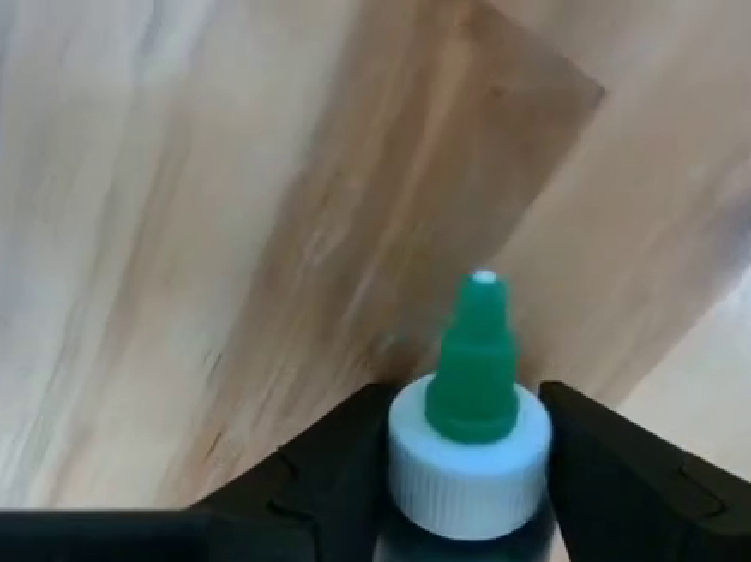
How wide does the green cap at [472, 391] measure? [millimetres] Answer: 12 mm
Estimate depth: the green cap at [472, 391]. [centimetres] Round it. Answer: 8 cm
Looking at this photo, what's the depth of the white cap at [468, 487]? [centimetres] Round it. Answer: 8 cm
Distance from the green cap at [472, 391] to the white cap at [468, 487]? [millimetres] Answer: 15 mm
